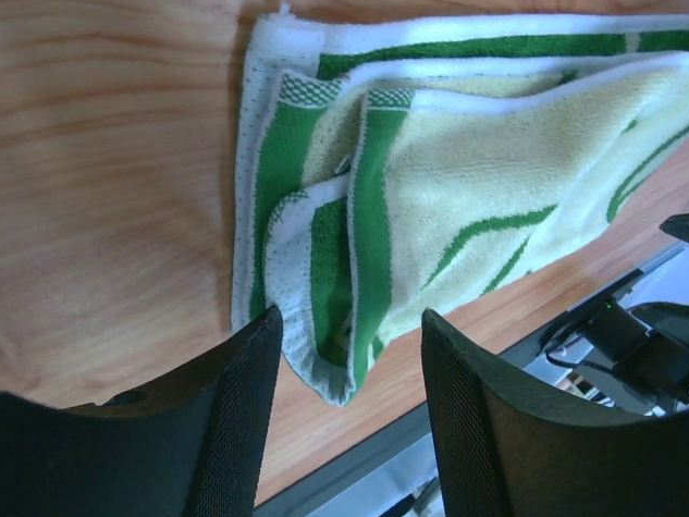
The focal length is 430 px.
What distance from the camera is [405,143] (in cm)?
12.8

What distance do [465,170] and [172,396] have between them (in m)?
0.113

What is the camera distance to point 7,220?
0.094 m

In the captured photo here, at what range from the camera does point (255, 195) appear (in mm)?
118

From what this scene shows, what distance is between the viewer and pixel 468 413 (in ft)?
0.282

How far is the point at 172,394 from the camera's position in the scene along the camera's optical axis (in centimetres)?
7.6

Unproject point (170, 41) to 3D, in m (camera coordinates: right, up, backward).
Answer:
(-0.036, 0.044, -0.087)

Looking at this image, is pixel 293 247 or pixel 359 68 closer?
pixel 359 68

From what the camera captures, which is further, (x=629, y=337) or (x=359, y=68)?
(x=629, y=337)

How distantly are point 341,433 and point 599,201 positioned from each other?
249mm

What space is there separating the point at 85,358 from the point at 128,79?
0.090 m

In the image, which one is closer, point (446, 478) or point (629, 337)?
point (446, 478)

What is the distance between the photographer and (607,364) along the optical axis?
53.5cm

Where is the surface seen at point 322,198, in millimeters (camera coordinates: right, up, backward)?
(-6, 18, -125)

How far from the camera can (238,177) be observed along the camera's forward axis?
117 millimetres

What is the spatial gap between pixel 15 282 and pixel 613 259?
524mm

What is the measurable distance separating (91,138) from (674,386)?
0.585m

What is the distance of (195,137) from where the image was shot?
0.104m

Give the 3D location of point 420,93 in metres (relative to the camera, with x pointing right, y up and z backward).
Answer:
(0.022, 0.047, -0.119)

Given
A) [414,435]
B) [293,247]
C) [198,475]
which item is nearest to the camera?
[198,475]

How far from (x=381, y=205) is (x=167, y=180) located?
62 mm

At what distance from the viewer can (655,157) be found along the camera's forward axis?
23.6cm

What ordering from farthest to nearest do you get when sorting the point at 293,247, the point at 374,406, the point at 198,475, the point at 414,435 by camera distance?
1. the point at 414,435
2. the point at 374,406
3. the point at 293,247
4. the point at 198,475
